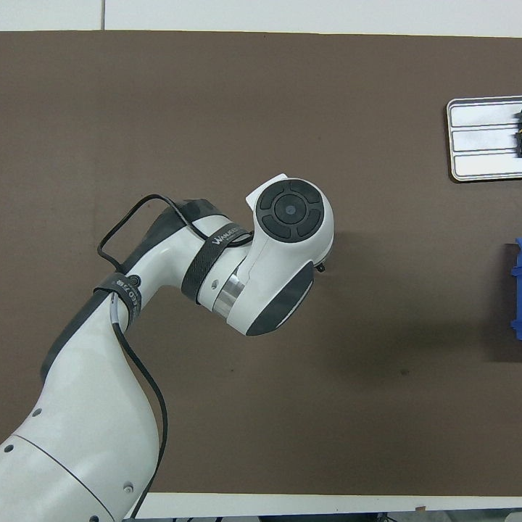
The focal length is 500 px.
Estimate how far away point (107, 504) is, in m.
0.363
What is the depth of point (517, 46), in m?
0.884
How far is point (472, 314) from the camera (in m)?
0.845
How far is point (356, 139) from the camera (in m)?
0.875
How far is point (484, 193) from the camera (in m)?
0.864
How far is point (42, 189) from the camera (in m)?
0.853
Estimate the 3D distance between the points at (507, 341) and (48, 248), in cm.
79.6
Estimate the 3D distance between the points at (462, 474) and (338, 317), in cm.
32.8
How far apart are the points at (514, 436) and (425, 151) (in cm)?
50.7
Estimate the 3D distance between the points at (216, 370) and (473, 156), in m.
0.578
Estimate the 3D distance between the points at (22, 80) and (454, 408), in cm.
94.5
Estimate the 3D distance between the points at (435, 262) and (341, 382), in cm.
25.9
